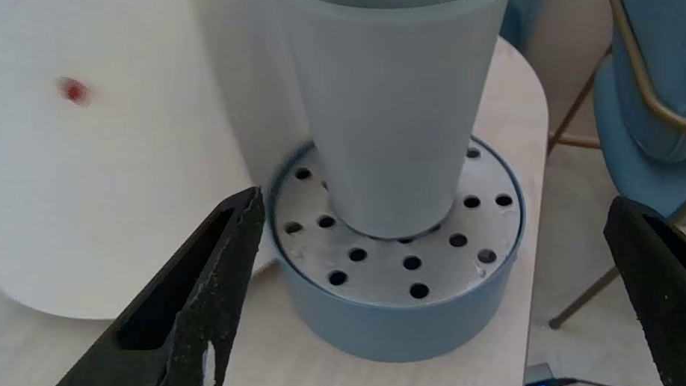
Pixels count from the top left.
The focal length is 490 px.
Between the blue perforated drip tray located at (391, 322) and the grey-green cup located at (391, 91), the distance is 9.8 cm.
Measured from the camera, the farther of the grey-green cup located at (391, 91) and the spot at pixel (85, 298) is the spot at pixel (85, 298).
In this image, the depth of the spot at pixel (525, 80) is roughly 36.9 cm.
